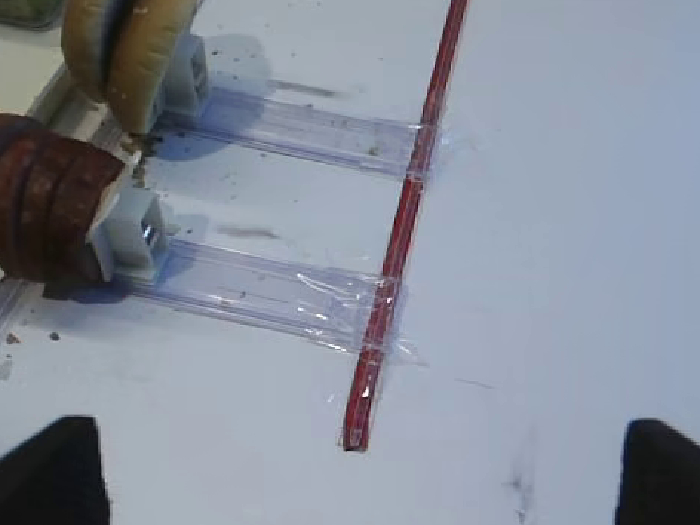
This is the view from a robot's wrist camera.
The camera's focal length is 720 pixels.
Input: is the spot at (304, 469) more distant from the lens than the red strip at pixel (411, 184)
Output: No.
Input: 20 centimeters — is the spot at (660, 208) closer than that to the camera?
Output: No.
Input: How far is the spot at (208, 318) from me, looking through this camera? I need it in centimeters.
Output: Approximately 32.1 centimeters.
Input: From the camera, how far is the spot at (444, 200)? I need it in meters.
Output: Approximately 0.370 meters.
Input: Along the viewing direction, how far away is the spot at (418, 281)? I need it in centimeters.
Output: Approximately 33.9 centimeters.
